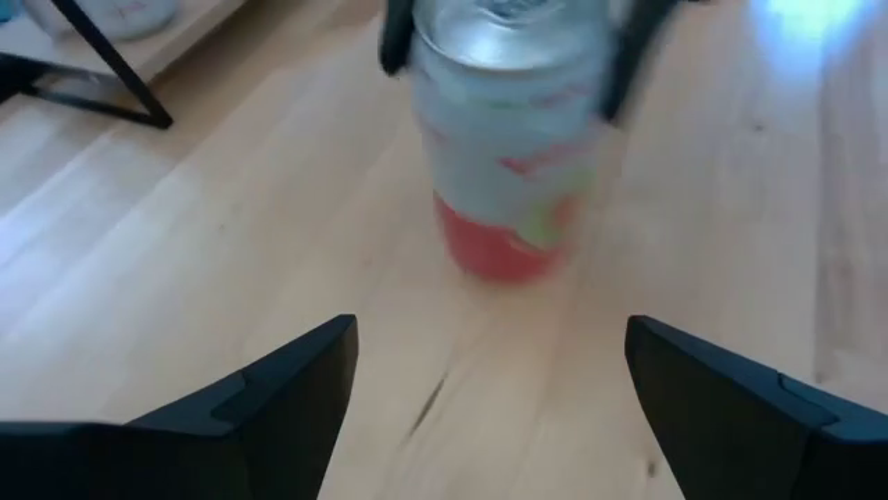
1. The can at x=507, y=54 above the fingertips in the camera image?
Yes.
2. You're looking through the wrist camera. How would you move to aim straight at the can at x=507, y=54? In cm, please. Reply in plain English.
You'd go 0.6 centimeters right and 6.5 centimeters up.
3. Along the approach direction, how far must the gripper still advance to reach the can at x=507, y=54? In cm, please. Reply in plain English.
It's 3.5 centimeters.
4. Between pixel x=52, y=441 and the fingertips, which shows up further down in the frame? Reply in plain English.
In the frame, pixel x=52, y=441 appears further down.
